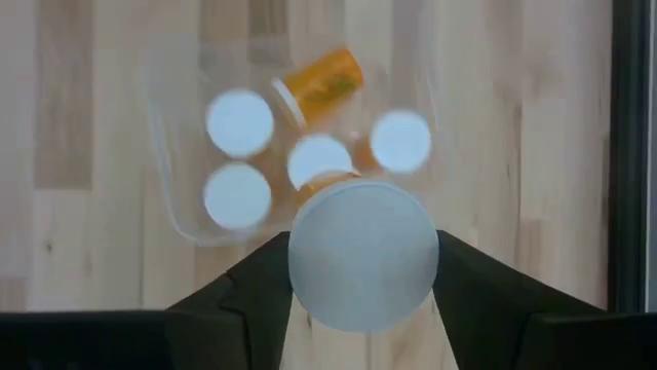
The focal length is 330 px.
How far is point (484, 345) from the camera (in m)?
0.07
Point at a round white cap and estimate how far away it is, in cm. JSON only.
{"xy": [363, 236], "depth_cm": 9.3}
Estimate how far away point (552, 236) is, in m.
0.33
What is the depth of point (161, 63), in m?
0.29
